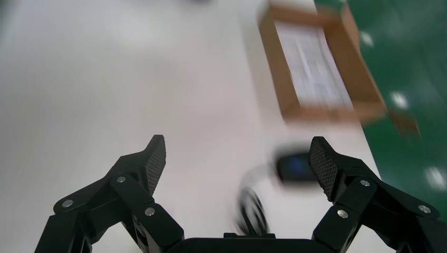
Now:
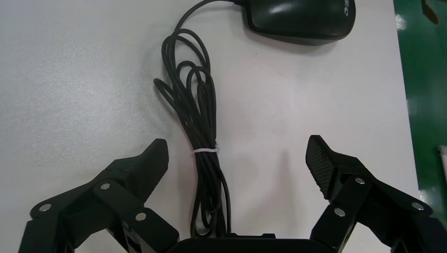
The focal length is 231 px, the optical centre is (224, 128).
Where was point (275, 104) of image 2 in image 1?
[301, 235]
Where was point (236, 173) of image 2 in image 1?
out of view
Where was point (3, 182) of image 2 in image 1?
out of view
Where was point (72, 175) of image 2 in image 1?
out of view
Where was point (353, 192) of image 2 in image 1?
on the gripper
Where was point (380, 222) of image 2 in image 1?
on the gripper
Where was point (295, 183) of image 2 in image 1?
out of view
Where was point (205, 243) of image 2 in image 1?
on the gripper
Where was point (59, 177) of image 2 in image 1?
out of view
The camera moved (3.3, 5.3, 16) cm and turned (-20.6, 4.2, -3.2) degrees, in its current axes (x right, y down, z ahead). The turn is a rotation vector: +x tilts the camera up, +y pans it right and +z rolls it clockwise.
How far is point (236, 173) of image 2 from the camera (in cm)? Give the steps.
In image 1: out of view, so can't triangulate
Depth ≈ 18.7 cm
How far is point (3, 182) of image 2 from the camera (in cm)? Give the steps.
In image 1: out of view, so can't triangulate
Depth ≈ 14.1 cm
